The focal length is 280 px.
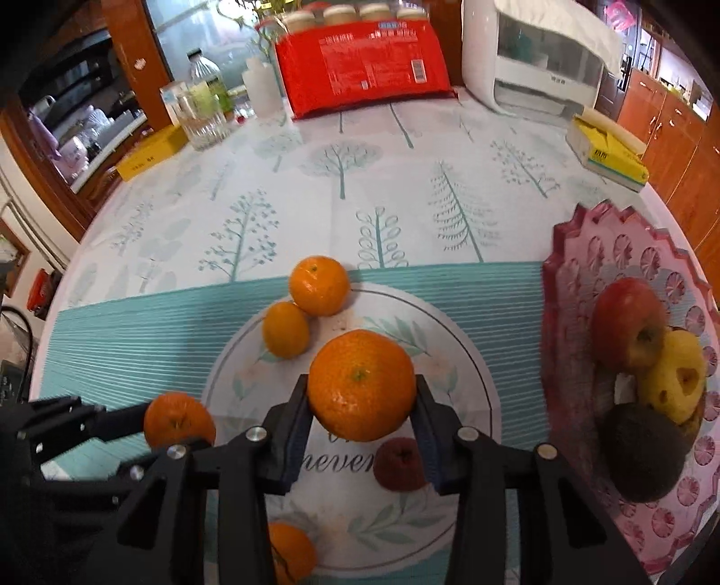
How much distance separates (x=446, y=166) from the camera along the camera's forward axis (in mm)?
268

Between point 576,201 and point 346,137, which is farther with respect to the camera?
point 346,137

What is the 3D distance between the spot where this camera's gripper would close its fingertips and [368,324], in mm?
65

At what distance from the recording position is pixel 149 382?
0.180m

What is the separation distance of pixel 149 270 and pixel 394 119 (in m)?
0.387

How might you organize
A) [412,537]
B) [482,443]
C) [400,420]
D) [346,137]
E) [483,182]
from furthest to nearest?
[346,137], [483,182], [412,537], [400,420], [482,443]

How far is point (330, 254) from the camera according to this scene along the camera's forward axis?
22.1 centimetres

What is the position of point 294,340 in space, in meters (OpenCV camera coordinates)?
(-0.041, 0.019, 0.166)

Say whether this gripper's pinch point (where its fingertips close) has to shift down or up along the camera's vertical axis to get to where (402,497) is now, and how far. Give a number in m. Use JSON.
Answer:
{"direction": "down", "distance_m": 0.074}

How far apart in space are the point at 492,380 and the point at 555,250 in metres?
0.090

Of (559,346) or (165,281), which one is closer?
(559,346)

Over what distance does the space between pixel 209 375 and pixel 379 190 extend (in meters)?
0.226

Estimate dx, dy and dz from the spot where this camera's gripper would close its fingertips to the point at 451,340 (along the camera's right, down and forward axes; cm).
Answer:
(5.9, -1.6, 4.7)

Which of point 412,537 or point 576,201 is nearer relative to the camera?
point 412,537

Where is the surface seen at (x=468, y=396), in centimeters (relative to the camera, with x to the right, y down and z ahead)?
(6.7, 5.5, 15.8)

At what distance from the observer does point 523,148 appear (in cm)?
28.7

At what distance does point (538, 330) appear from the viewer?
0.563 feet

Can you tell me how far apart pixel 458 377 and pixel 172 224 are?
35.4 centimetres

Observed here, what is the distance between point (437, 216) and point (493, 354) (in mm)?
132

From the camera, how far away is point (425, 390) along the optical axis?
0.337 feet

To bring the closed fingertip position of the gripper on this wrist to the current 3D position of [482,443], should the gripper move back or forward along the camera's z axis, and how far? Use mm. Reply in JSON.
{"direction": "back", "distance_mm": 59}

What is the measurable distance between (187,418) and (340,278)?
12.5 centimetres

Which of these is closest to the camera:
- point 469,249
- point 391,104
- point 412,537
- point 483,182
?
point 412,537

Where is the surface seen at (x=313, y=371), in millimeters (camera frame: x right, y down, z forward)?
(-19, 24, 105)

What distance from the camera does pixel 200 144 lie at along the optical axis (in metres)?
0.367

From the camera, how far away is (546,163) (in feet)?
0.886

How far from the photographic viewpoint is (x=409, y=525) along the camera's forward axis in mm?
123
